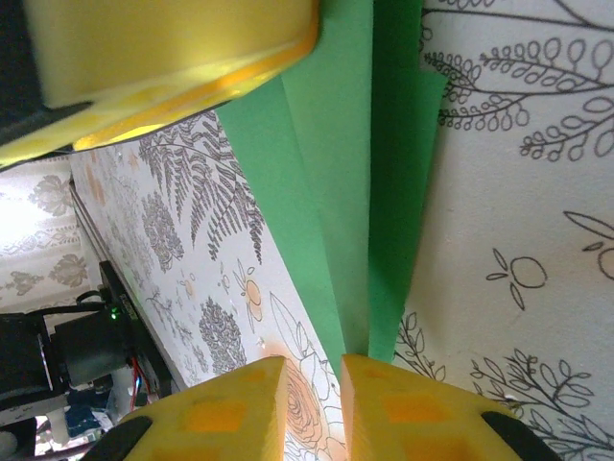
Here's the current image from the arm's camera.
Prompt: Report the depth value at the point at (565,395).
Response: 0.063 m.

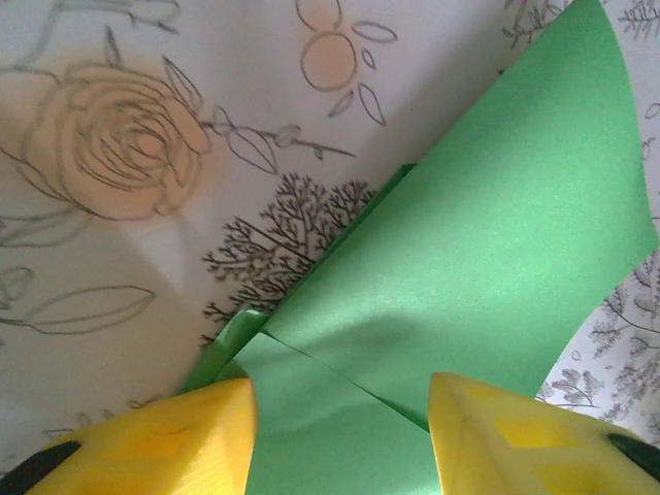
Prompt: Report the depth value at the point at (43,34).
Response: 0.061 m.

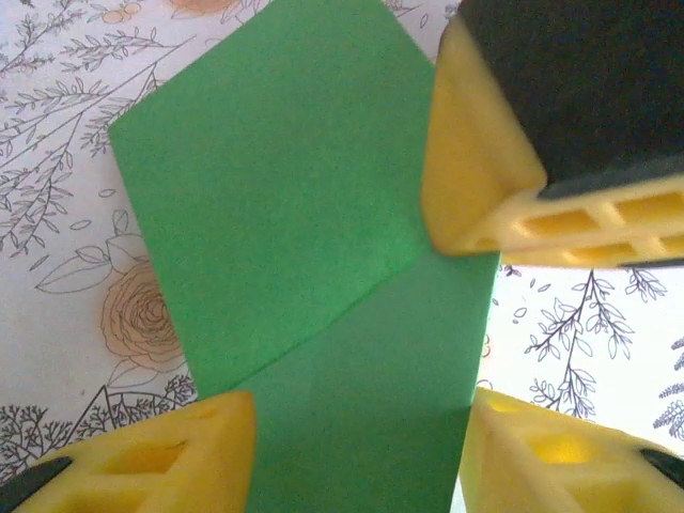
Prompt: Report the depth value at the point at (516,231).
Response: 0.065 m.

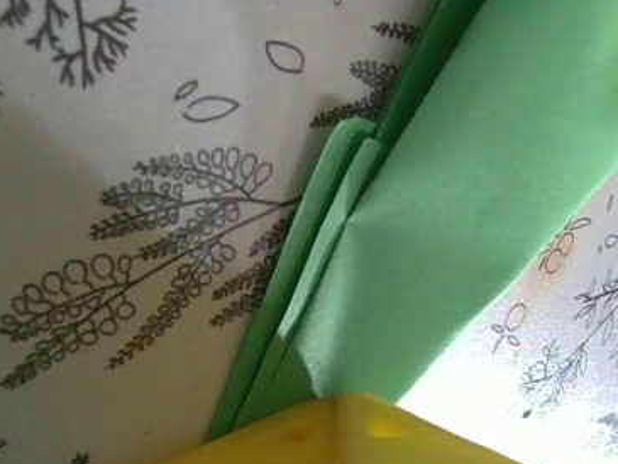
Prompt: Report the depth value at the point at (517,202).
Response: 0.088 m.

